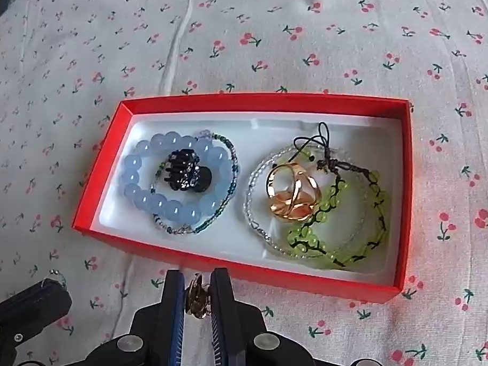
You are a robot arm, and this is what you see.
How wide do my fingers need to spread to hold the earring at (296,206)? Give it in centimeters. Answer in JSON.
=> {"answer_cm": 2.6}
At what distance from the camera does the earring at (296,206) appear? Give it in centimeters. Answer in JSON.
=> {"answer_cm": 15.5}
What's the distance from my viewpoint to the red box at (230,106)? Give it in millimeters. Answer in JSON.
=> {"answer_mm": 184}
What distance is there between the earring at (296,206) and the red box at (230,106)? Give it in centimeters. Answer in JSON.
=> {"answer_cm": 6.9}
